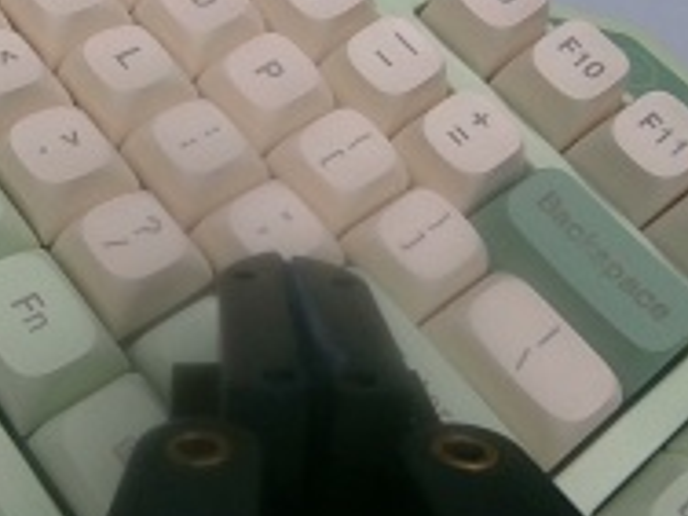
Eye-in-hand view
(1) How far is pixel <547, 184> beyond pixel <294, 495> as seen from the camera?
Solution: That's about 5 cm.
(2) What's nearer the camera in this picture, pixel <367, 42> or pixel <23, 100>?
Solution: pixel <23, 100>
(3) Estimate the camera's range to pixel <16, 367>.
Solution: Roughly 10 cm from the viewpoint.
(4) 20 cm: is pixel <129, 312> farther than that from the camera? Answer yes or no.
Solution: no
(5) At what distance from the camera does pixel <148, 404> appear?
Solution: That's 10 cm.
